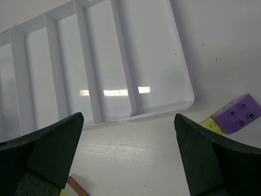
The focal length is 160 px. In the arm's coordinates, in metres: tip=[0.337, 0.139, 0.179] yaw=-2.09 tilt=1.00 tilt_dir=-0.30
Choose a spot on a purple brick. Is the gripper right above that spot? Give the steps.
Purple brick: at (238, 113)
Spot straight below the gripper: (155, 115)
Gap right in the picture ≈ 0.121 m
Gap up in the picture ≈ 0.002 m
Picture right, in the arm's axes = (cos(yaw), sin(yaw)) = (cos(-2.09), sin(-2.09)) = (-0.496, -0.868)
Picture up, in the arm's axes = (-sin(yaw), cos(yaw)) = (0.868, -0.496)
Move = gap right × picture right + gap up × picture up = 0.121 × (-0.496, -0.868) + 0.002 × (0.868, -0.496) = (-0.058, -0.106) m
Goal = tip + move = (0.337, 0.139) + (-0.058, -0.106) = (0.279, 0.033) m
Distance to move = √((-0.058)² + (-0.106)²) = 0.121 m
Lined up (within 0.02 m)? 0.121 ≥ 0.02, so no
